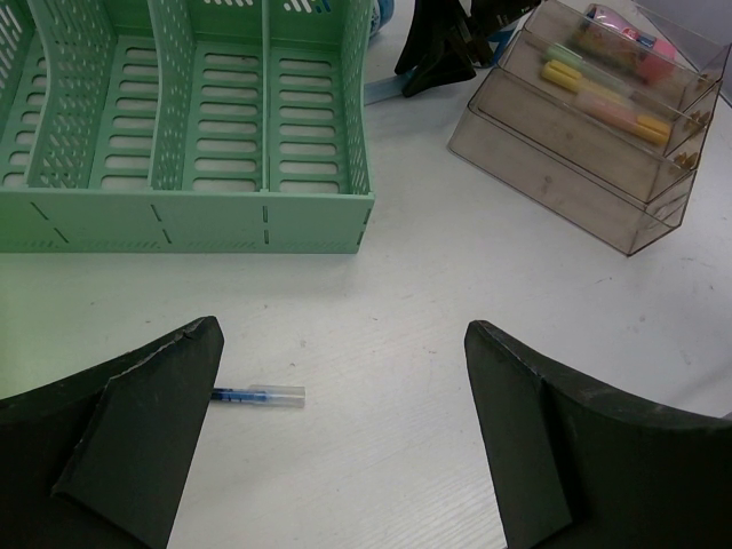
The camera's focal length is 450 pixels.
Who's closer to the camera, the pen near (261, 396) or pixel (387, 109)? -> The pen near (261, 396) is closer.
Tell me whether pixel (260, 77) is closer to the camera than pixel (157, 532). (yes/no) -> no
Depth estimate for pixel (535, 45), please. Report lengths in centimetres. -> Roughly 58 cm from the viewpoint.
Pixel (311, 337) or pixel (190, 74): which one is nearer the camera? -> Pixel (311, 337), I think.
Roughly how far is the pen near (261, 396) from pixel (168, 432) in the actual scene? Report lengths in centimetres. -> Roughly 25 cm.
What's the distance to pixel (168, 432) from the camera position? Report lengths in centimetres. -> It's about 11 cm away.
